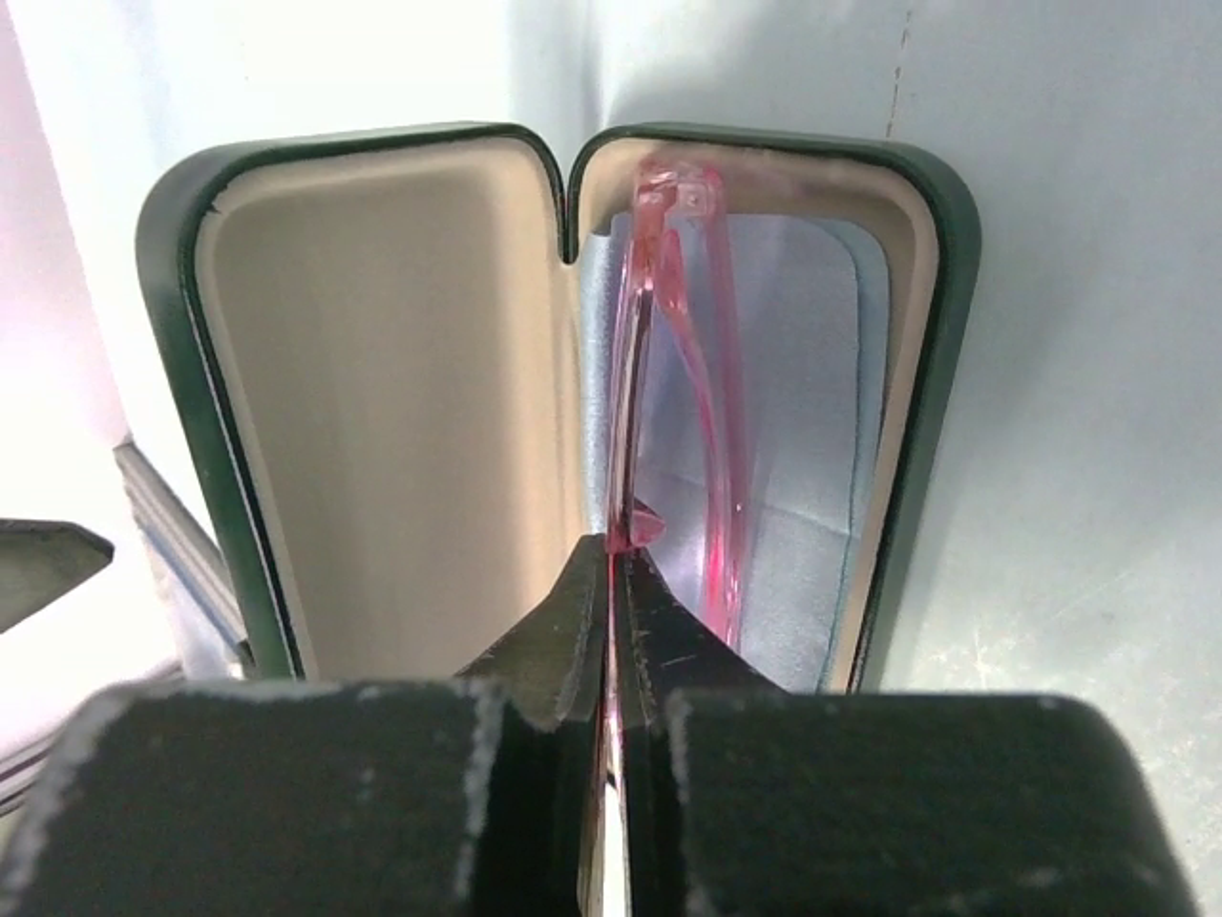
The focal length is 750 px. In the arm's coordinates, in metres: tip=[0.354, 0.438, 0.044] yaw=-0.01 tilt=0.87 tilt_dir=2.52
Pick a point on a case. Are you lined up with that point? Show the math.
Case: pixel (363, 297)
Spot straight below the gripper: (682, 510)
Error right in the image ≈ -0.014 m
Error up in the image ≈ 0.054 m
Image right, in the arm's axes = (cos(yaw), sin(yaw)) = (cos(-0.01), sin(-0.01)) = (1.000, -0.010)
Image up, in the arm's axes = (-sin(yaw), cos(yaw)) = (0.010, 1.000)
Move = error right × image right + error up × image up = -0.014 × (1.000, -0.010) + 0.054 × (0.010, 1.000) = (-0.013, 0.054) m
New position = tip + move = (0.354, 0.438) + (-0.013, 0.054) = (0.341, 0.492) m
Distance to move = √((-0.013)² + 0.054²) = 0.056 m
Lined up (within 0.02 m)? 0.056 ≥ 0.02, so no
